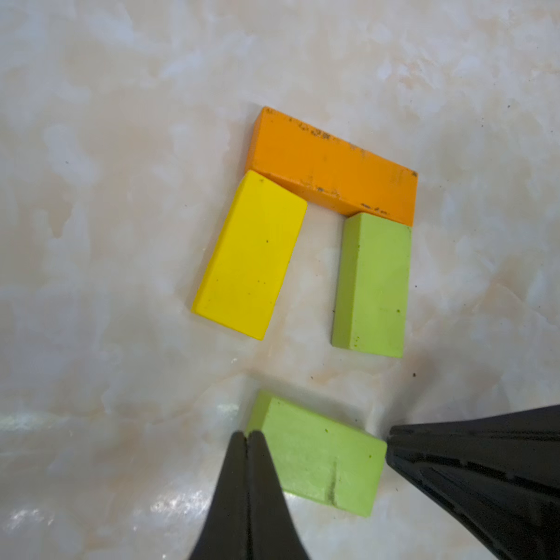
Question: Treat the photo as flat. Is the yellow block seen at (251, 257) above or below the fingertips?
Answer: above

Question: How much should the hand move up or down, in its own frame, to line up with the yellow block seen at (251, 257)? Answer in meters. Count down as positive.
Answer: -0.036

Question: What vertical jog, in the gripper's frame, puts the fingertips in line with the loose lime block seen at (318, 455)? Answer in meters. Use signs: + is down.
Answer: 0.031

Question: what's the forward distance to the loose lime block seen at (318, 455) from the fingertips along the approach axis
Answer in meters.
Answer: 0.020

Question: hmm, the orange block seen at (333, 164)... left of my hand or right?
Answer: right

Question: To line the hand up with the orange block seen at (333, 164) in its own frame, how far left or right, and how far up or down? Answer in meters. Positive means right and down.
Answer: [0.039, -0.065]

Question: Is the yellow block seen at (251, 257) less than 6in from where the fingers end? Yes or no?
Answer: yes

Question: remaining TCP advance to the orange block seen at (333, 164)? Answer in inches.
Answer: 3.4

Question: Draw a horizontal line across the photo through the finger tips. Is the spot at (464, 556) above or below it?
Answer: below

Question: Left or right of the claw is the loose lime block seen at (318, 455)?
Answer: right

